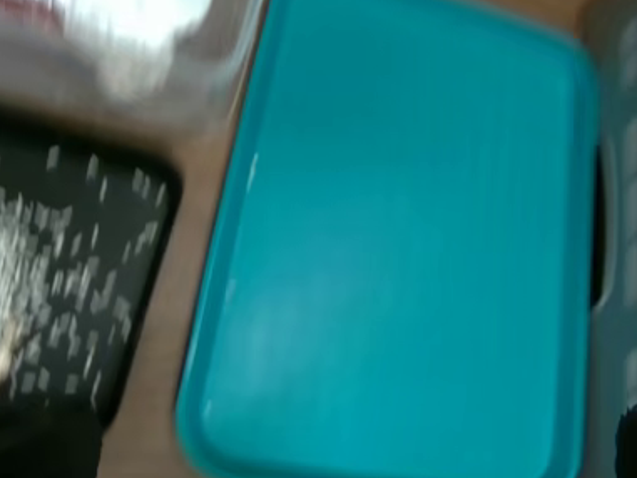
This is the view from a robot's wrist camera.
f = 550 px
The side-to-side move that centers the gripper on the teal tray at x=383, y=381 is 1.6 cm right.
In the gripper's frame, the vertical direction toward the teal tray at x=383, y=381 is down.
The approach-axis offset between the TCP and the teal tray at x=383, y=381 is 24.0 cm.
